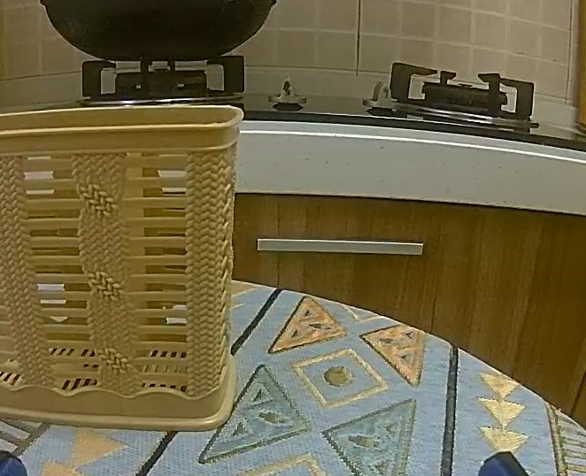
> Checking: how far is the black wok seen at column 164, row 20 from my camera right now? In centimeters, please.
The camera is separated from the black wok seen at column 164, row 20 by 60.4 cm.
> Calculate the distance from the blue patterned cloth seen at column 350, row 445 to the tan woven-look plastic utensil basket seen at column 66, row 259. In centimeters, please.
The real-world distance between the blue patterned cloth seen at column 350, row 445 and the tan woven-look plastic utensil basket seen at column 66, row 259 is approximately 15.9 cm.
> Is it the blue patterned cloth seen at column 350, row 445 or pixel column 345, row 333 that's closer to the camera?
Of the blue patterned cloth seen at column 350, row 445 and pixel column 345, row 333, the one in front from the camera's view is the blue patterned cloth seen at column 350, row 445.
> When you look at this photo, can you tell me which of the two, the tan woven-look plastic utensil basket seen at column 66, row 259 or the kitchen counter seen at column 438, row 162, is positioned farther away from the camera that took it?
Measured from the camera, the farther of the tan woven-look plastic utensil basket seen at column 66, row 259 and the kitchen counter seen at column 438, row 162 is the kitchen counter.
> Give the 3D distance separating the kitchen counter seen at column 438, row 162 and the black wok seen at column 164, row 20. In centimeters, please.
A straight line from the kitchen counter seen at column 438, row 162 to the black wok seen at column 164, row 20 would be 37.2 cm long.
